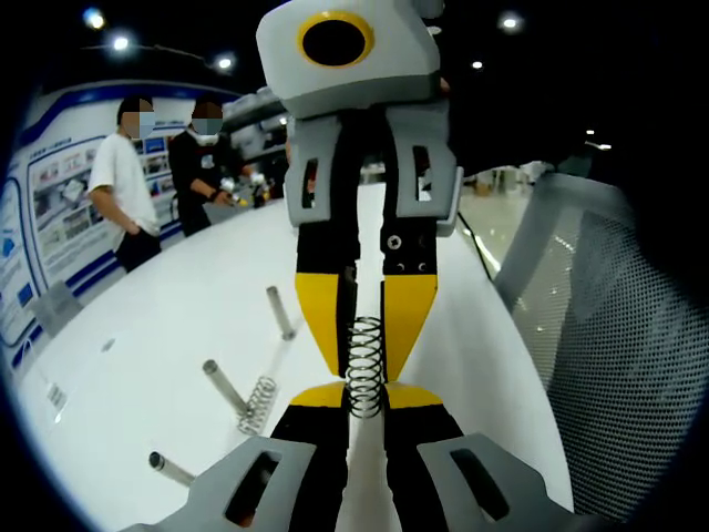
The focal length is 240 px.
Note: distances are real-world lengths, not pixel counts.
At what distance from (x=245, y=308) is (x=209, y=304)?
0.081 meters

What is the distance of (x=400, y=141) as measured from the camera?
3.56 inches

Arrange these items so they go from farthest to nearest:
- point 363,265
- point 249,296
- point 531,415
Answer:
point 363,265 > point 249,296 > point 531,415

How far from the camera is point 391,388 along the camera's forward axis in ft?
0.313

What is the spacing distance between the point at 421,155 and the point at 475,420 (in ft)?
0.539

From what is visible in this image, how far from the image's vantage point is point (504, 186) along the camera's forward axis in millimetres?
3705

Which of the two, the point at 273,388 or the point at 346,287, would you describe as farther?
the point at 273,388

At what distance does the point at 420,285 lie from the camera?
0.084m

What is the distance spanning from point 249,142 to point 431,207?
2.875m

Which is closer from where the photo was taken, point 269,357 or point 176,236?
point 269,357

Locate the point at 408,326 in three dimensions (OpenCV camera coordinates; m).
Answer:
(0.018, 0.020, 0.086)

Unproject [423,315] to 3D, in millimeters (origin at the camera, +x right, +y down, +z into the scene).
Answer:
(24, 16, 84)

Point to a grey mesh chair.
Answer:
(620, 334)

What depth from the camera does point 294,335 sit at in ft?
0.767

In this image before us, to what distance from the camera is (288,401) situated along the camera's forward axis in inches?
6.25

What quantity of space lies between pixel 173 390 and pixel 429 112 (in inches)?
11.89

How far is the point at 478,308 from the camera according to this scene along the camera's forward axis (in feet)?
0.763

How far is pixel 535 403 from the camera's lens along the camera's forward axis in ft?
0.383
